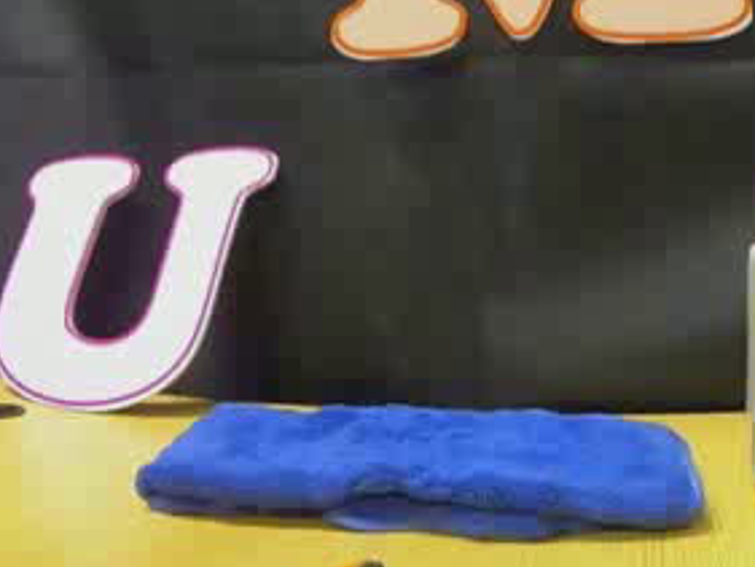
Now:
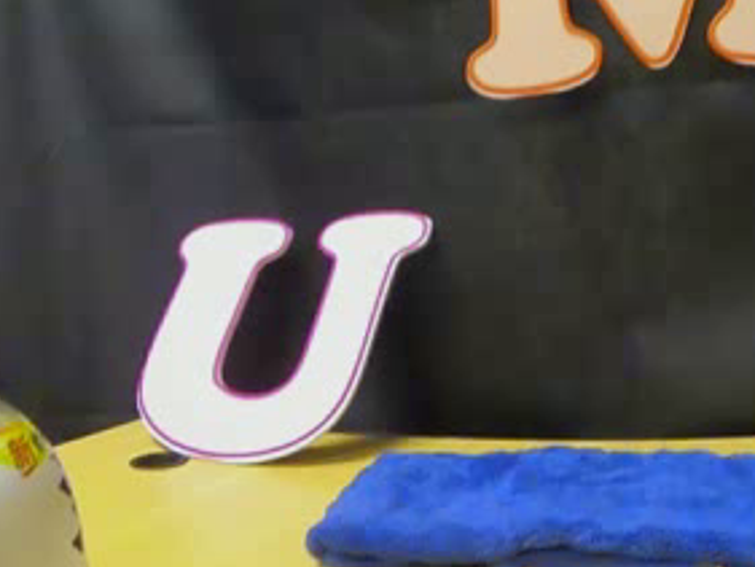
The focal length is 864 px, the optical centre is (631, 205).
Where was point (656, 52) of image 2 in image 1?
[520, 24]
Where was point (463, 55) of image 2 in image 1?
[330, 15]
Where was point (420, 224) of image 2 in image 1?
[267, 160]
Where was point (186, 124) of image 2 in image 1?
[50, 75]
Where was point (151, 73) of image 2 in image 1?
[23, 21]
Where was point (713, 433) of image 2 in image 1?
[550, 410]
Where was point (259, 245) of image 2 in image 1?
[108, 183]
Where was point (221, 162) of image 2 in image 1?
[81, 115]
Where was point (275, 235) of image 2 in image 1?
[124, 172]
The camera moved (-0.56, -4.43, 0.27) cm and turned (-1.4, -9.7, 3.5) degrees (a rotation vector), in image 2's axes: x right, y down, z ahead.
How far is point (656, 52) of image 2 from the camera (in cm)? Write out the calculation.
Match in image 1: (520, 24)
Lens distortion: too large to triangulate
Estimated depth ≈ 75.1 cm
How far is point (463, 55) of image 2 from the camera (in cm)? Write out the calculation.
Match in image 1: (330, 15)
Lens distortion: too large to triangulate
Estimated depth ≈ 79.2 cm
